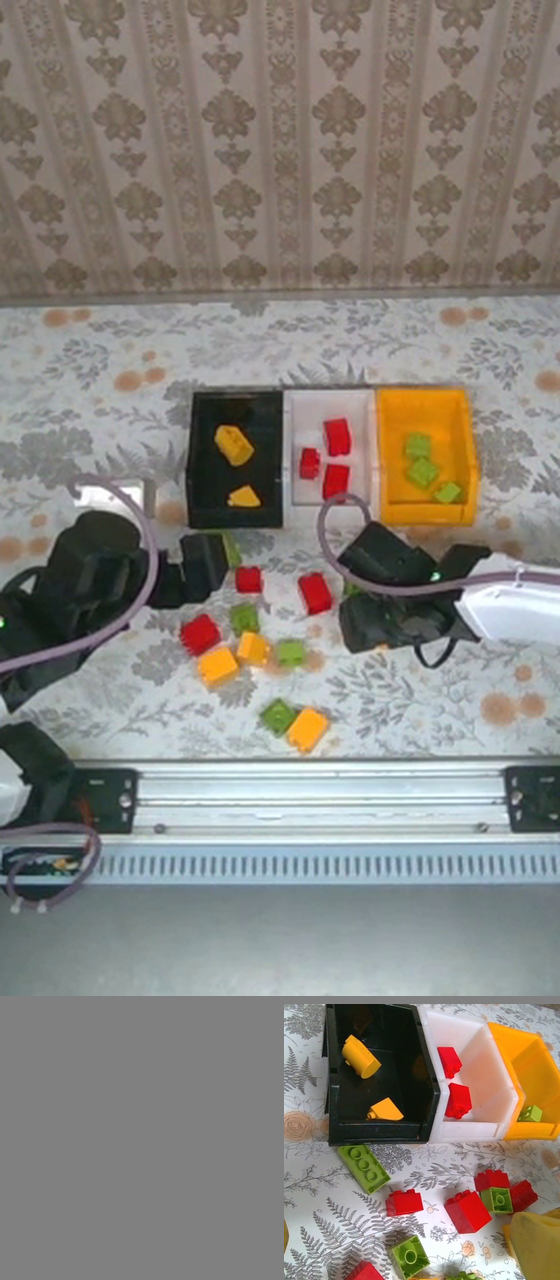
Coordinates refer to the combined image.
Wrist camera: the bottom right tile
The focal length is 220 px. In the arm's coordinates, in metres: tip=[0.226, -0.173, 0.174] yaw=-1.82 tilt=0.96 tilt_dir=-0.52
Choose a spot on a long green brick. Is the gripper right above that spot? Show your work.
Long green brick: pixel (364, 1168)
Going straight down, the gripper lands at: (342, 1240)
Gap right in the picture ≈ 0.016 m
Gap up in the picture ≈ 0.077 m
Picture right, in the arm's axes = (cos(yaw), sin(yaw)) = (cos(-1.82), sin(-1.82)) = (-0.247, -0.969)
Picture up, in the arm's axes = (-sin(yaw), cos(yaw)) = (0.969, -0.247)
Move = gap right × picture right + gap up × picture up = 0.016 × (-0.247, -0.969) + 0.077 × (0.969, -0.247) = (0.071, -0.035) m
New position = tip + move = (0.226, -0.173) + (0.071, -0.035) = (0.297, -0.208) m
Length of the move = √(0.071² + (-0.035)²) = 0.079 m
Lined up (within 0.02 m)? 0.079 ≥ 0.02, so no
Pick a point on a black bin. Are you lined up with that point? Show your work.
Black bin: pixel (381, 1132)
Going straight down, the gripper lands at: (342, 1240)
Gap right in the picture ≈ 0.027 m
Gap up in the picture ≈ 0.111 m
Picture right, in the arm's axes = (cos(yaw), sin(yaw)) = (cos(-1.82), sin(-1.82)) = (-0.247, -0.969)
Picture up, in the arm's axes = (-sin(yaw), cos(yaw)) = (0.969, -0.247)
Move = gap right × picture right + gap up × picture up = 0.027 × (-0.247, -0.969) + 0.111 × (0.969, -0.247) = (0.101, -0.054) m
New position = tip + move = (0.226, -0.173) + (0.101, -0.054) = (0.327, -0.227) m
Length of the move = √(0.101² + (-0.054)²) = 0.115 m
Lined up (within 0.02 m)? 0.115 ≥ 0.02, so no
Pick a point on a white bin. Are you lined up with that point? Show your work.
White bin: pixel (467, 1130)
Going straight down, the gripper lands at: (342, 1240)
Gap right in the picture ≈ 0.143 m
Gap up in the picture ≈ 0.132 m
Picture right, in the arm's axes = (cos(yaw), sin(yaw)) = (cos(-1.82), sin(-1.82)) = (-0.247, -0.969)
Picture up, in the arm's axes = (-sin(yaw), cos(yaw)) = (0.969, -0.247)
Move = gap right × picture right + gap up × picture up = 0.143 × (-0.247, -0.969) + 0.132 × (0.969, -0.247) = (0.093, -0.171) m
New position = tip + move = (0.226, -0.173) + (0.093, -0.171) = (0.319, -0.344) m
Length of the move = √(0.093² + (-0.171)²) = 0.195 m
Lined up (within 0.02 m)? 0.195 ≥ 0.02, so no
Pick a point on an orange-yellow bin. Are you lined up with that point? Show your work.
Orange-yellow bin: pixel (553, 1090)
Going straight down, the gripper lands at: (342, 1240)
Gap right in the picture ≈ 0.307 m
Gap up in the picture ≈ 0.221 m
Picture right, in the arm's axes = (cos(yaw), sin(yaw)) = (cos(-1.82), sin(-1.82)) = (-0.247, -0.969)
Picture up, in the arm's axes = (-sin(yaw), cos(yaw)) = (0.969, -0.247)
Move = gap right × picture right + gap up × picture up = 0.307 × (-0.247, -0.969) + 0.221 × (0.969, -0.247) = (0.138, -0.352) m
New position = tip + move = (0.226, -0.173) + (0.138, -0.352) = (0.364, -0.525) m
Length of the move = √(0.138² + (-0.352)²) = 0.378 m
Lined up (within 0.02 m)? 0.378 ≥ 0.02, so no
